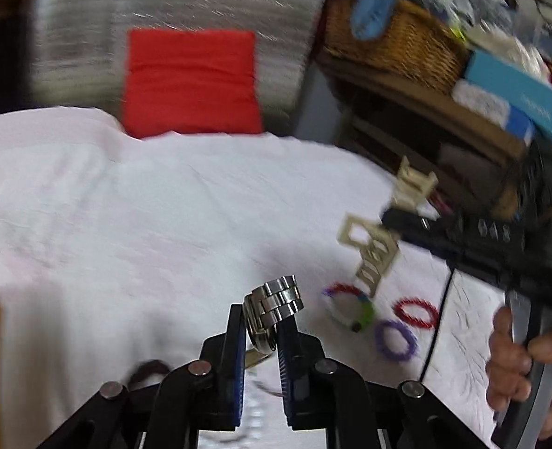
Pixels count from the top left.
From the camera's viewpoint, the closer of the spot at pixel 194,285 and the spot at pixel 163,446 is the spot at pixel 163,446.
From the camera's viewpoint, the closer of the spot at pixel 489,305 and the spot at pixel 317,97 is the spot at pixel 489,305.
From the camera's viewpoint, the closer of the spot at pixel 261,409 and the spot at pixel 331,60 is the spot at pixel 261,409.
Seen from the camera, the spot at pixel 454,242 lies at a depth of 0.180 meters.
